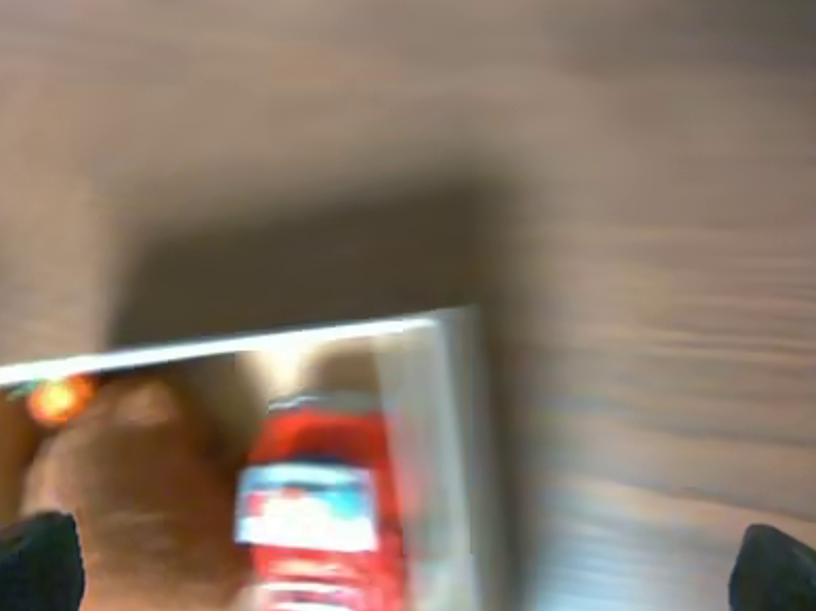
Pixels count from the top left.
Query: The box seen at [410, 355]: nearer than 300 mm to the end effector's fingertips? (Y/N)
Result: Y
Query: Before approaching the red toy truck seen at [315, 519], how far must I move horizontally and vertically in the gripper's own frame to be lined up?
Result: left by 2.9 cm, down by 9.0 cm
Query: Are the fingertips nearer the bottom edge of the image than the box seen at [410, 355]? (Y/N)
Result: Y
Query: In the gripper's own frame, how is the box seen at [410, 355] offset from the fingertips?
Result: right by 0.5 cm, down by 6.4 cm, forward by 19.2 cm
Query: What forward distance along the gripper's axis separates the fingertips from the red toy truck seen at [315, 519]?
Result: 11.7 cm
